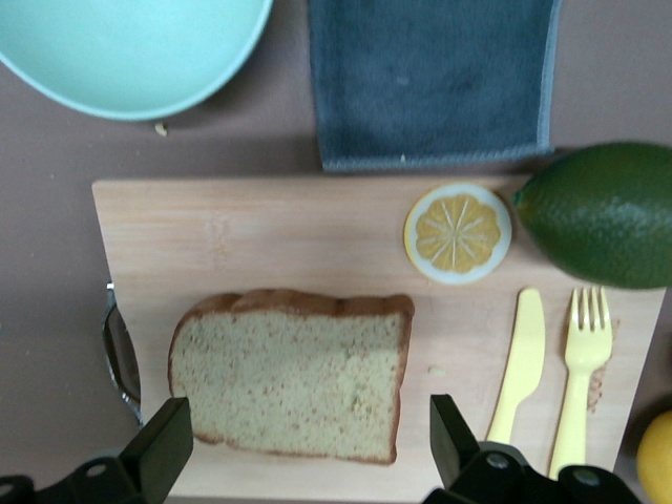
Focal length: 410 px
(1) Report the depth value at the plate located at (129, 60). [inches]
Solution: about 7.6 in
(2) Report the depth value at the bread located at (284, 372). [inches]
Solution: about 9.6 in
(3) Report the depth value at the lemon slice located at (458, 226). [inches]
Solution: about 8.7 in
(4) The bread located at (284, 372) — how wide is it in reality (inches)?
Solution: about 5.5 in
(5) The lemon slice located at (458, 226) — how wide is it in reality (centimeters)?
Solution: about 5.8 cm
